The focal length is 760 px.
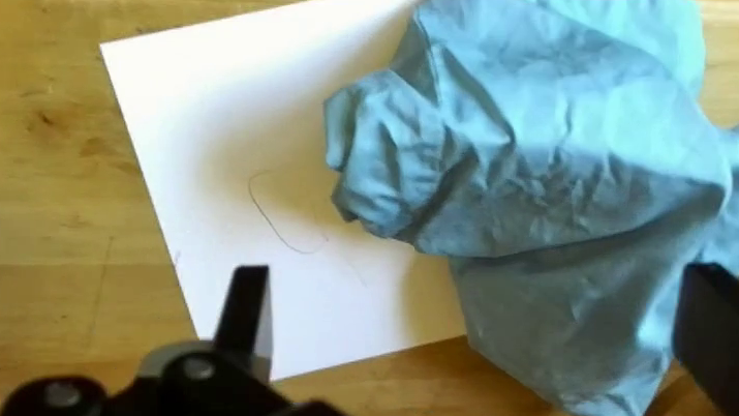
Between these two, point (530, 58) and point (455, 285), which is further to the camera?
point (455, 285)

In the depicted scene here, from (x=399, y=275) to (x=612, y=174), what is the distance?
213 mm

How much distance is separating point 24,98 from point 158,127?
8.0cm

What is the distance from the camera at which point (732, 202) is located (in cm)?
45.1

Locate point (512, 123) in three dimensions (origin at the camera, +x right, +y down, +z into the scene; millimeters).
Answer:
(72, -43, 387)

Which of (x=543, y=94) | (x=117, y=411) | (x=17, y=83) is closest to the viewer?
(x=117, y=411)

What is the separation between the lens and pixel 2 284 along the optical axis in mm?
507

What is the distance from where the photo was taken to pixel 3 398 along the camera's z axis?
55.2 cm

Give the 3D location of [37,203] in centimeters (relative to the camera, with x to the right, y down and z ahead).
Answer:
(-21.5, -0.3, 48.3)

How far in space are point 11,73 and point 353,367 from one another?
341mm

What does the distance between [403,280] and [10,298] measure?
281mm

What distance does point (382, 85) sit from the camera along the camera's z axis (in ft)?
1.30

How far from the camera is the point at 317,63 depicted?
472 millimetres

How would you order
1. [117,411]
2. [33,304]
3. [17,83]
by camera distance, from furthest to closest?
[33,304] → [17,83] → [117,411]

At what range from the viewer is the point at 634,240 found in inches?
17.66

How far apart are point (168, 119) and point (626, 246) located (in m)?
0.29

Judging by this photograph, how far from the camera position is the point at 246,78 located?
1.532ft

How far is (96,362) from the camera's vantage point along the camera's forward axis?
0.55 m

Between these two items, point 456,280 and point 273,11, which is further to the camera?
point 456,280

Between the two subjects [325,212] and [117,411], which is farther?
[325,212]

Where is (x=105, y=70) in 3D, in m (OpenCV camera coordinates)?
(-0.158, -0.082, 0.448)

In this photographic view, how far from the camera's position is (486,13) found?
0.45 metres

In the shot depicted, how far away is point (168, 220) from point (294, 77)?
132mm
